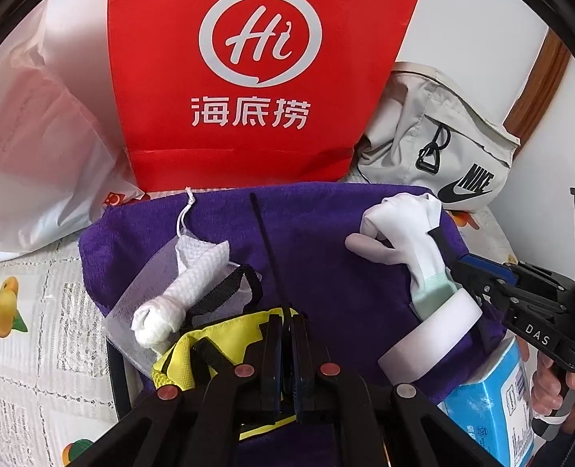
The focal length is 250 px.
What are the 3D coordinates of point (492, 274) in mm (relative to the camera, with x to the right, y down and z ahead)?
(158, 26, 138)

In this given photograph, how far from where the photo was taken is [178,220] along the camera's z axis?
6.90 inches

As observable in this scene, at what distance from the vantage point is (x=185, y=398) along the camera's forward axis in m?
0.061

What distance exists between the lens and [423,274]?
0.612 ft

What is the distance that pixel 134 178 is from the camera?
213mm

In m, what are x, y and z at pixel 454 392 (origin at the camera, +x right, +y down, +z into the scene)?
(0.149, 0.134, 0.143)

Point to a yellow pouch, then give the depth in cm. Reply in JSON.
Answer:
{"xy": [216, 341], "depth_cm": 13.0}

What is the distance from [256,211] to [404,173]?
0.184m

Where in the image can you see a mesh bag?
[140, 285]

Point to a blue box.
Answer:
(492, 400)

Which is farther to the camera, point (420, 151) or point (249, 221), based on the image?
point (420, 151)

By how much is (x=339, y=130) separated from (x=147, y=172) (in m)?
0.187

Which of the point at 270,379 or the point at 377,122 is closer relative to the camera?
the point at 270,379

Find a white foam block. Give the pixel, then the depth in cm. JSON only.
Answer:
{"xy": [431, 337], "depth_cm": 13.1}

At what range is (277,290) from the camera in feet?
0.592

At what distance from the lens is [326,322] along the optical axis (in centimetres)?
17.8

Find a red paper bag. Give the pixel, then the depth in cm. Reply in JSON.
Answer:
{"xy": [256, 81], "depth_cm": 15.9}

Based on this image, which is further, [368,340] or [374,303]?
[374,303]

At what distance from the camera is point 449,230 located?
0.236 m

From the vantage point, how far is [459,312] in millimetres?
138

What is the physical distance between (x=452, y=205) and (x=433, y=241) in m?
0.170

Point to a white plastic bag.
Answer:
(28,141)

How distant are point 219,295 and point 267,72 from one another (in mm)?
161
